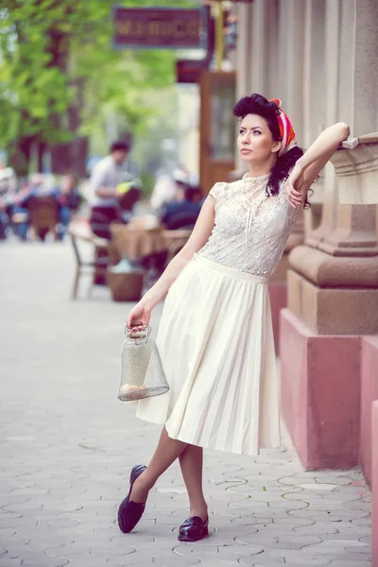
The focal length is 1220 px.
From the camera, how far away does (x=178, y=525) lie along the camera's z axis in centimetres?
527

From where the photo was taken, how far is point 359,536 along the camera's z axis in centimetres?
511

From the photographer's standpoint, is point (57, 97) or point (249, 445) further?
point (57, 97)

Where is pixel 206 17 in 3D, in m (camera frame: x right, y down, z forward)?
(0.26, -3.93, 17.98)

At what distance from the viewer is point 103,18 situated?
3212cm

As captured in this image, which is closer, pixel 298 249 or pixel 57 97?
pixel 298 249

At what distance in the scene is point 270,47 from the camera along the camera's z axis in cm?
1284

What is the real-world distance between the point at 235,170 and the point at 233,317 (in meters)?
12.1

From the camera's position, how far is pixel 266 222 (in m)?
4.98

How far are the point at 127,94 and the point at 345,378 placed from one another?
119 feet

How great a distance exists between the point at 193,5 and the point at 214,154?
18.7 metres

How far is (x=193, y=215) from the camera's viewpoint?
16781 millimetres

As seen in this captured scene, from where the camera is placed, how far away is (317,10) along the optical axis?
808cm

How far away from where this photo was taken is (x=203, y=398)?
4.98 metres

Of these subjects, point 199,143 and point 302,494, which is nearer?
point 302,494

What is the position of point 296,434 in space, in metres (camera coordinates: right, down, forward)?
(0.61, 0.85, 6.87)

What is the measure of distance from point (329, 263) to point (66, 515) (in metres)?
2.10

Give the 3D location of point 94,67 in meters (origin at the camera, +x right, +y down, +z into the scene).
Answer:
(-3.09, -7.10, 40.00)

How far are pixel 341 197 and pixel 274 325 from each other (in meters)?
5.38

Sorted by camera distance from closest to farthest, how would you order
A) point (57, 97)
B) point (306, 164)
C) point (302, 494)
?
point (306, 164), point (302, 494), point (57, 97)

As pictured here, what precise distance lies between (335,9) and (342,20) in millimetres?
173

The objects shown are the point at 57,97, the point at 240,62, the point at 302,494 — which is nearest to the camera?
the point at 302,494

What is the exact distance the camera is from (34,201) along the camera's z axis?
108ft
